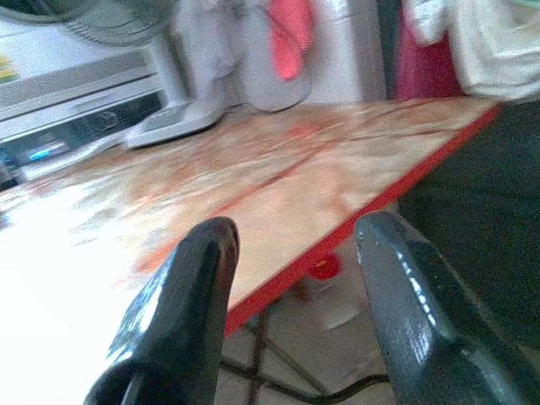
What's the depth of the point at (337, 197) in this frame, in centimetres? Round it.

Approx. 30 centimetres.

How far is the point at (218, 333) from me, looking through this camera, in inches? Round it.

Approx. 3 inches.

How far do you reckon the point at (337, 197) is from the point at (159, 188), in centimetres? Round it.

Approx. 25 centimetres.

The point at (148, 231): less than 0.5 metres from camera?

Yes.

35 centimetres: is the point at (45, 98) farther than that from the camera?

Yes.

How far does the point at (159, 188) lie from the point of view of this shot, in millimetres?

Approx. 440 millimetres.

